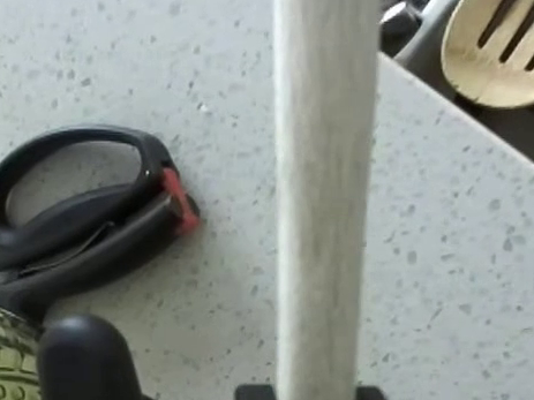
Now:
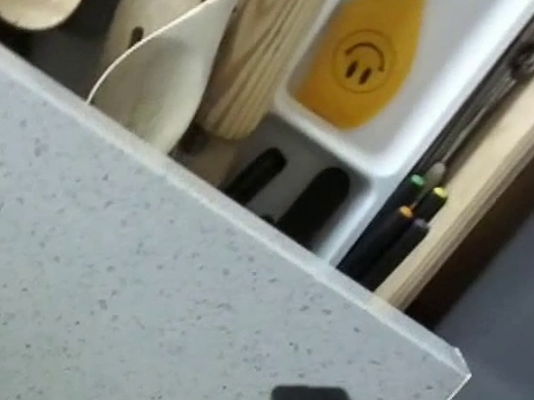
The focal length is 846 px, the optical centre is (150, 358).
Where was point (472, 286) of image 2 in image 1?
out of view
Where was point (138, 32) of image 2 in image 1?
out of view
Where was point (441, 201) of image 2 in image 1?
out of view
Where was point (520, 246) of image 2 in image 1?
out of view
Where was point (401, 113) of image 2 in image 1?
out of view
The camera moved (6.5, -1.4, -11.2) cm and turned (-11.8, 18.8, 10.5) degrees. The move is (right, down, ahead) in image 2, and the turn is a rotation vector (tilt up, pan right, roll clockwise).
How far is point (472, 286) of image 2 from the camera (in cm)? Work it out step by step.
Match in image 1: out of view, so can't triangulate
Depth by eye ~ 50.9 cm
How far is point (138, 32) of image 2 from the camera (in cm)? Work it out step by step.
Match in image 1: out of view, so can't triangulate
Depth by eye ~ 47.4 cm
